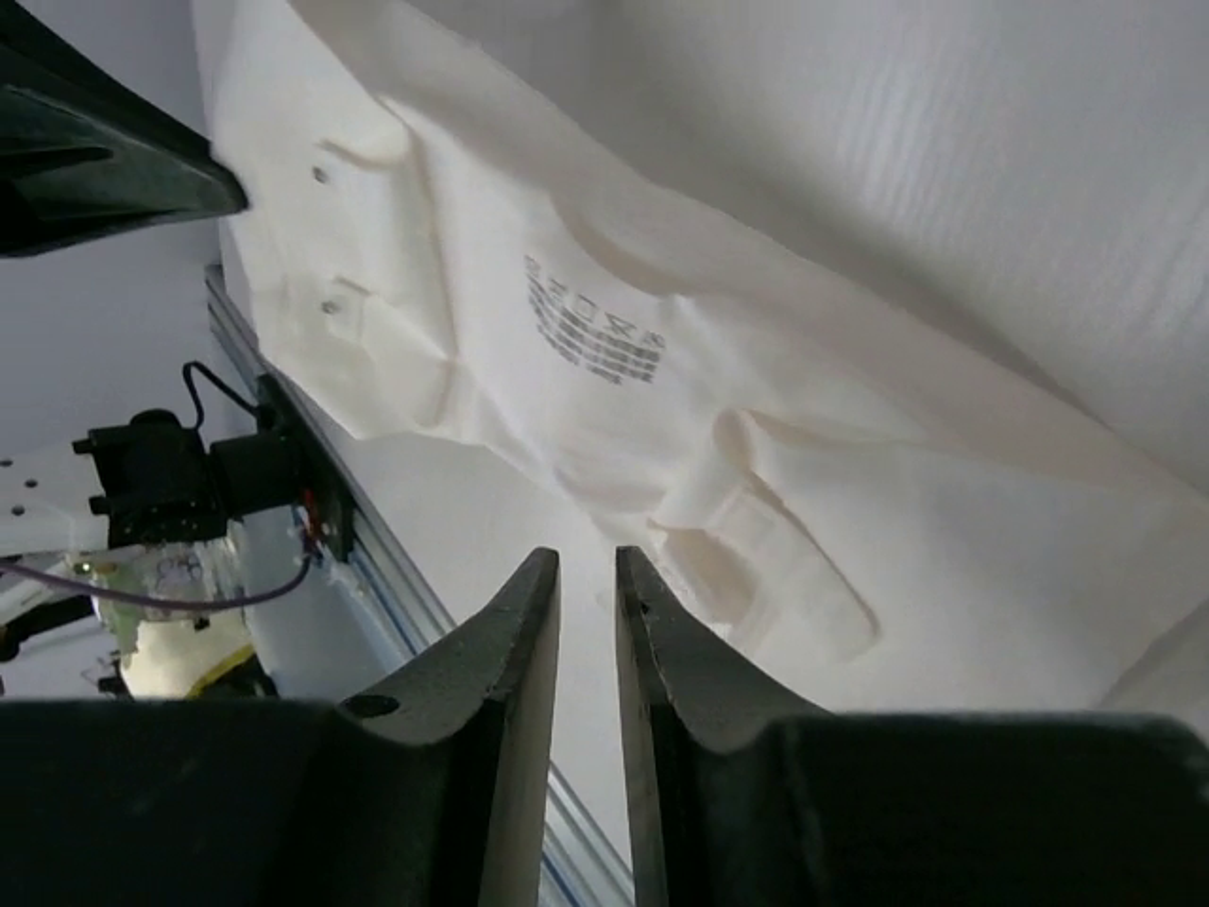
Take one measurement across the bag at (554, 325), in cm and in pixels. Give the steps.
Actual size ≈ 26.9 cm
Edge pixels: (213, 118), (1122, 670)
Size in the image = sqrt((1122 - 213)^2 + (670 - 118)^2) = 1063 px
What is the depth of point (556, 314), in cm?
17.9
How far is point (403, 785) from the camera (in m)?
0.042
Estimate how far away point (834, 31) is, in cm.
16.3
